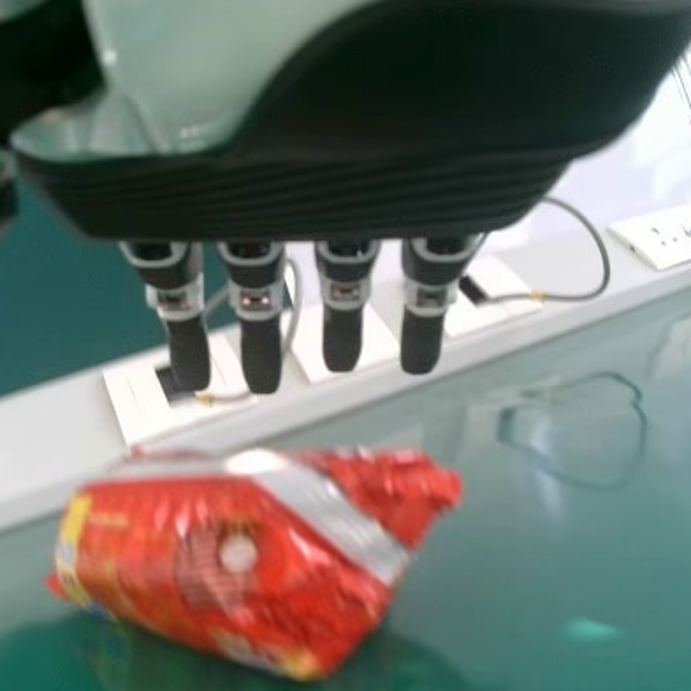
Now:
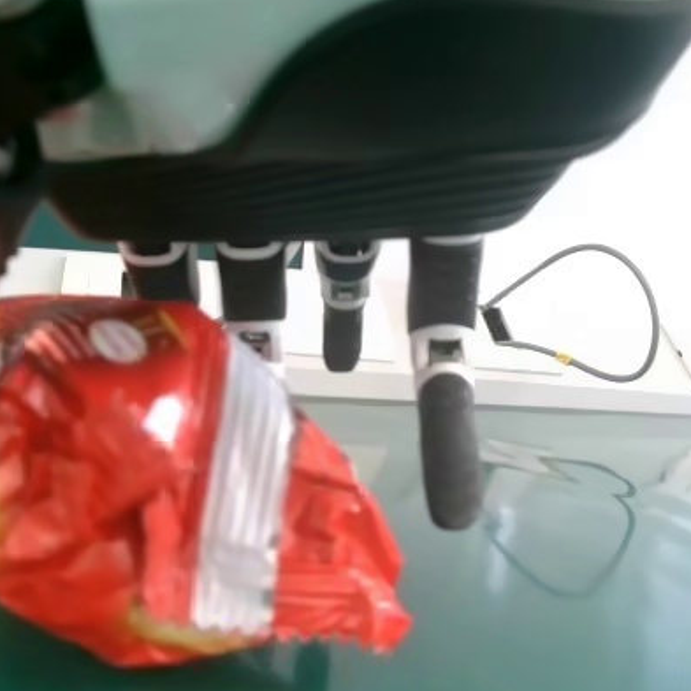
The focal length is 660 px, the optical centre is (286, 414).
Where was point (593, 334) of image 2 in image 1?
[554, 265]
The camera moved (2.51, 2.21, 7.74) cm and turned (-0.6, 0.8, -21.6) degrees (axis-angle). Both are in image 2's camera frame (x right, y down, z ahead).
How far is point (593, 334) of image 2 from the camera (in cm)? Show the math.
In image 1: (554, 265)
Lens distortion: too large to triangulate
Depth by eye ≈ 54.2 cm
